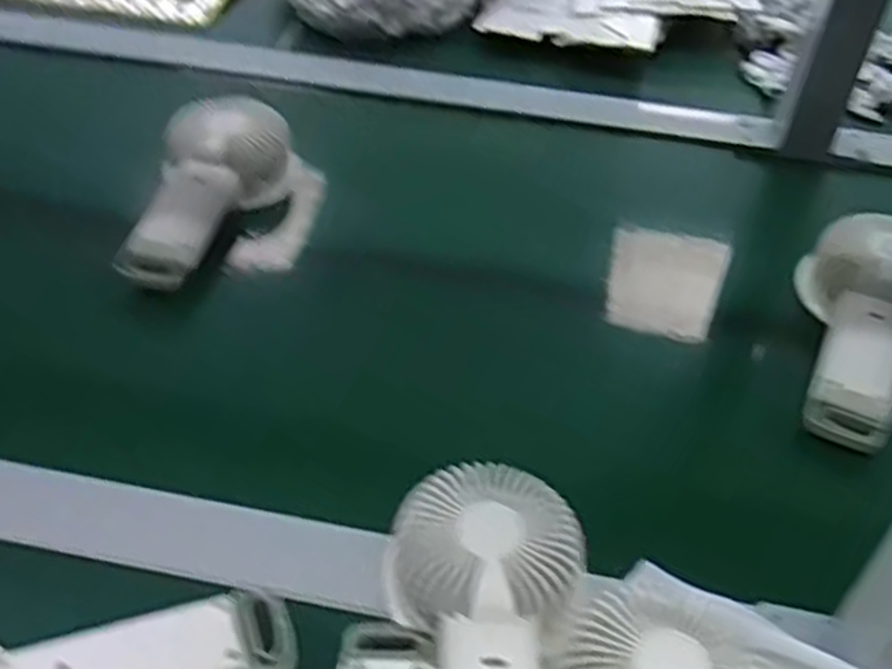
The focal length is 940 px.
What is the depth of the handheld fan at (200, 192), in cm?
61.3
